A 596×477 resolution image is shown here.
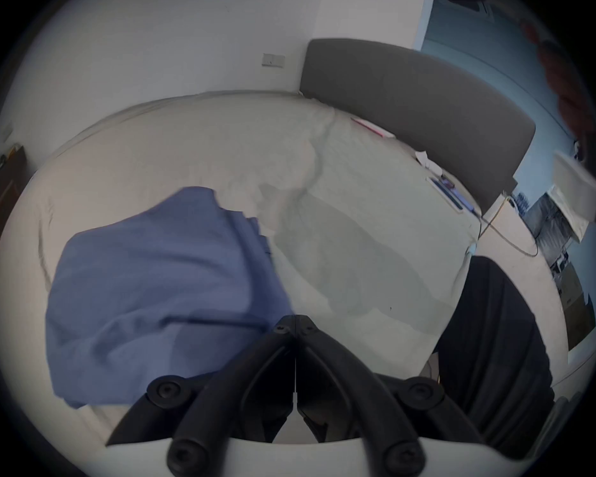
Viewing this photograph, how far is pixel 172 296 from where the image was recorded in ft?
0.430

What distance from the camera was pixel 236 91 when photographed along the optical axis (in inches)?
33.73

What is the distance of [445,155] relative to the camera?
571 mm

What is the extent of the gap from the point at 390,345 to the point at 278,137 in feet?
1.510

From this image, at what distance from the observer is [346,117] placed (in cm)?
75.3

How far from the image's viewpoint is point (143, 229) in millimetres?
154

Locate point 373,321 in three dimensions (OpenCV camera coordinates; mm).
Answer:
(78, 85, 164)

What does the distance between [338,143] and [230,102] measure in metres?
0.569

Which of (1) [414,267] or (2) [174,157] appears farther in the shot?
(2) [174,157]

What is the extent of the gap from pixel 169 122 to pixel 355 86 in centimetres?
96.4

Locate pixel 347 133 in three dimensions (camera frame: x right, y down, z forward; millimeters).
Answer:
(170, -358, 540)

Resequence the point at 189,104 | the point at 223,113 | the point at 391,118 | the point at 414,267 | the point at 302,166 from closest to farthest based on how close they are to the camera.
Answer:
the point at 414,267
the point at 302,166
the point at 223,113
the point at 189,104
the point at 391,118

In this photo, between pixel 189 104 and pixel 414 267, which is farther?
pixel 189 104

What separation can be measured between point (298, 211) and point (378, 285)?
5.48 inches

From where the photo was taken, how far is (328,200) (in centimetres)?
27.1

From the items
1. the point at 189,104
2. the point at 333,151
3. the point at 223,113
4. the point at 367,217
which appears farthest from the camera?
the point at 189,104

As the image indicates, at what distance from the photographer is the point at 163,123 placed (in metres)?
0.411

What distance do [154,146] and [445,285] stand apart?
2.105 feet

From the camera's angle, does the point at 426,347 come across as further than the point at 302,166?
No

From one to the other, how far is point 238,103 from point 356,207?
2.389ft

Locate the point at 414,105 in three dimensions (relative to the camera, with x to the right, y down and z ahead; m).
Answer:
(0.546, -0.619, 0.577)

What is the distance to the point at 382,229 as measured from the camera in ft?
0.842

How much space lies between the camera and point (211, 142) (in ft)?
1.098
